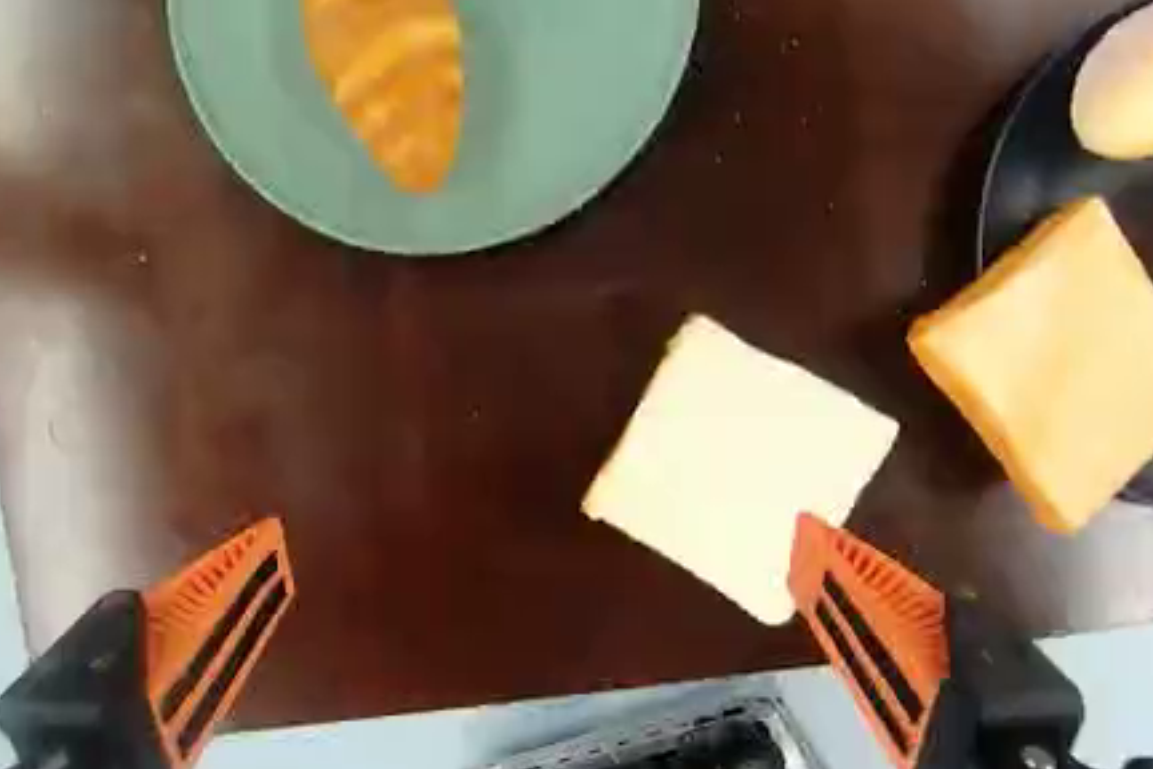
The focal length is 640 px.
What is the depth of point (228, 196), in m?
0.323
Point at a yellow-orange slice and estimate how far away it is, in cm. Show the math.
Location: (1068, 359)
Edges: (994, 261), (1146, 461)
Size in pixels = sqrt((1146 - 994)^2 + (461 - 261)^2) = 251 px
Real size: about 11.1 cm
Depth = focal length * real size / size in pixels = 640 * 11.1 / 251 = 28.3 cm
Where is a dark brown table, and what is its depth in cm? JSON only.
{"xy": [86, 383], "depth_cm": 33.2}
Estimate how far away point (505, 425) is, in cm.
32.2
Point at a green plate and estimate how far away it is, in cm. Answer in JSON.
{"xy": [580, 84], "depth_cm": 30.4}
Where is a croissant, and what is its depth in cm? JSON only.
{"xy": [382, 38], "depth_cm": 27.3}
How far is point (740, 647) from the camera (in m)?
0.321
